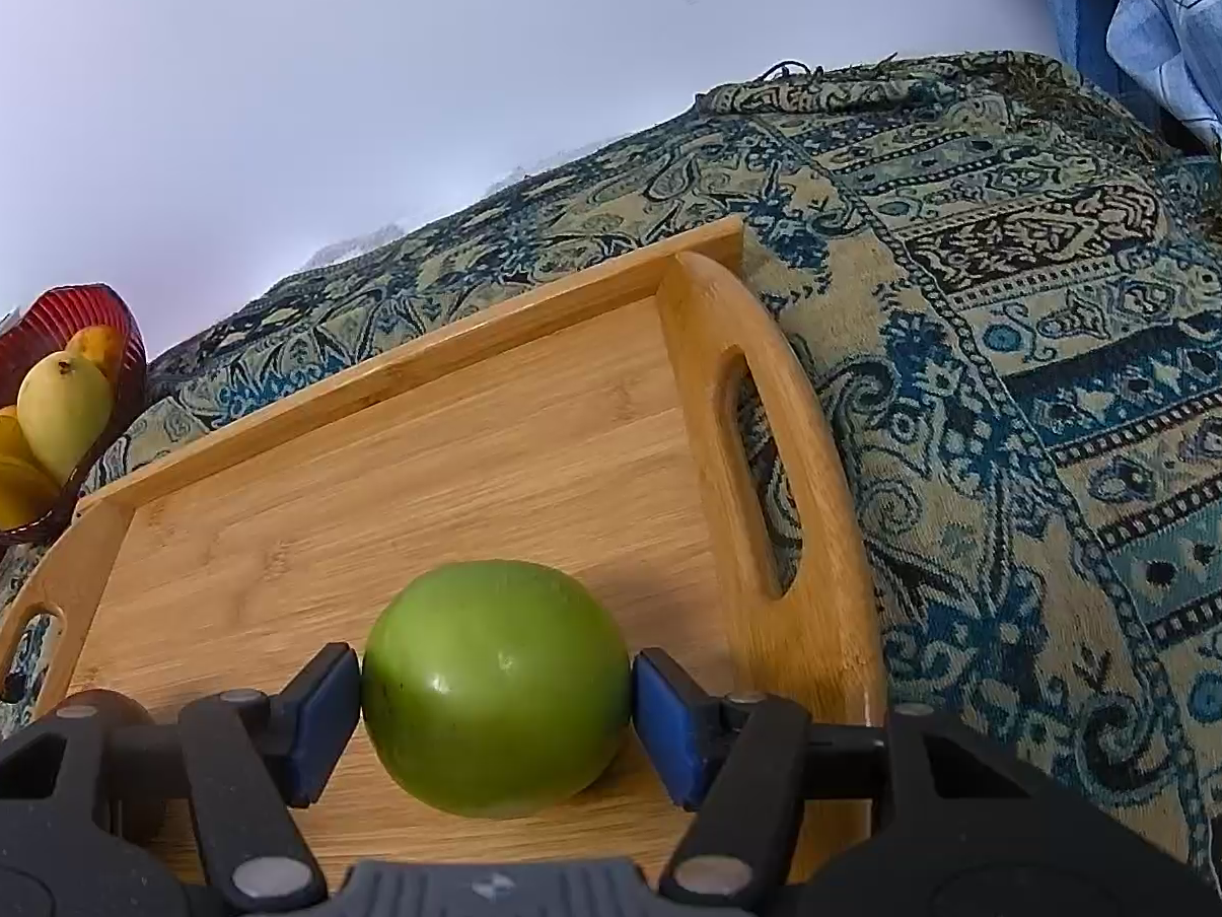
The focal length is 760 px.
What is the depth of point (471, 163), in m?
0.576
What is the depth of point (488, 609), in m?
0.132
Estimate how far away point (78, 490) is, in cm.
43.8
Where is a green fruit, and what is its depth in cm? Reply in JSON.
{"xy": [496, 689], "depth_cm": 12.3}
